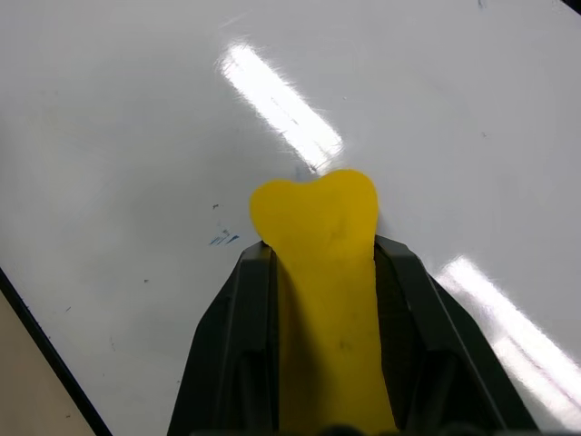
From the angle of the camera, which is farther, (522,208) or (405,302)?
(522,208)

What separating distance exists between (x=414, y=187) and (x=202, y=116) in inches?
2.82

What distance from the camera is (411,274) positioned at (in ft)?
0.24

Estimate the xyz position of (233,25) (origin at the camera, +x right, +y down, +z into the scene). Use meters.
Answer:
(-0.018, -0.065, 0.120)

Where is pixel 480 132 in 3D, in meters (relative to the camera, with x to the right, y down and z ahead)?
(0.059, -0.026, 0.109)

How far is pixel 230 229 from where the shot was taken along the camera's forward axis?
114 mm

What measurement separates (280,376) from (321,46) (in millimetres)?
99

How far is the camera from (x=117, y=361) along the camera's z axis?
0.368 ft

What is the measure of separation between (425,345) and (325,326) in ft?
0.09

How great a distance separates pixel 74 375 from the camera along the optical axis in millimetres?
114

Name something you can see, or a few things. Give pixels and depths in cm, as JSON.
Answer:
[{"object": "blue drawings", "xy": [222, 239], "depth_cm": 11.4}]

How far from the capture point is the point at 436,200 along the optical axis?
10.8 cm

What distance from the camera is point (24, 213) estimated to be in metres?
0.12

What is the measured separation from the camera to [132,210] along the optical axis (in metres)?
0.12

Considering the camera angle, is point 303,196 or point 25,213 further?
point 25,213

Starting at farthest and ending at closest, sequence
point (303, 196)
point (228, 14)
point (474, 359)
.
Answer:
point (228, 14)
point (303, 196)
point (474, 359)

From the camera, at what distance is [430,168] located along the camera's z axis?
0.11 meters
